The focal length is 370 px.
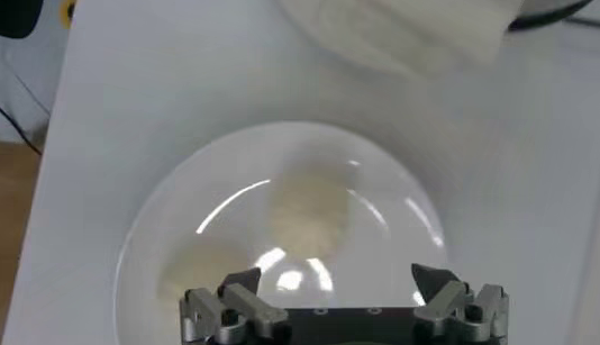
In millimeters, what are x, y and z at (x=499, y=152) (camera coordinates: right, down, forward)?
(222, -23, 399)

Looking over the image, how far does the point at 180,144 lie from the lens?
1.117 feet

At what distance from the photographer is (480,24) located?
17.7cm

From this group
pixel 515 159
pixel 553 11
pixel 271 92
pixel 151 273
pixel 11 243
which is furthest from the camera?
pixel 11 243

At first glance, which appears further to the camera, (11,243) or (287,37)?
(11,243)

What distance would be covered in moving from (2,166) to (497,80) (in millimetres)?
1173

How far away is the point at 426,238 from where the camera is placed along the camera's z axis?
1.184 ft

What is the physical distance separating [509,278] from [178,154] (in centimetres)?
38.0

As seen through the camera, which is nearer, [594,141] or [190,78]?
[190,78]

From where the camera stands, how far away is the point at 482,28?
0.585ft

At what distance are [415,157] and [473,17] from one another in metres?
0.217

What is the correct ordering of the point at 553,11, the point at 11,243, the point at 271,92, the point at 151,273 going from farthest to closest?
the point at 11,243
the point at 271,92
the point at 151,273
the point at 553,11

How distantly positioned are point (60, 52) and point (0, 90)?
0.429 feet

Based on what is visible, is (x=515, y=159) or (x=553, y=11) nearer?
(x=553, y=11)

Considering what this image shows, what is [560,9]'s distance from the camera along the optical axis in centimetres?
24.2

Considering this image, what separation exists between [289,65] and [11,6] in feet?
2.276

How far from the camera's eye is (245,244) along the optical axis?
13.62 inches

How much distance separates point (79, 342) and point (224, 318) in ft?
0.835

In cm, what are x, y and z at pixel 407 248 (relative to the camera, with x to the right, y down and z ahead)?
(11.0, 7.8, 36.8)

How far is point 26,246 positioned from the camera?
318 millimetres

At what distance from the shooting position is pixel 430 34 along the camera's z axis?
0.182 meters

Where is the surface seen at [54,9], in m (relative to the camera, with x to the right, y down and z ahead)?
(-0.487, -0.323, 0.775)

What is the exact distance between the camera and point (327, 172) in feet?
1.161
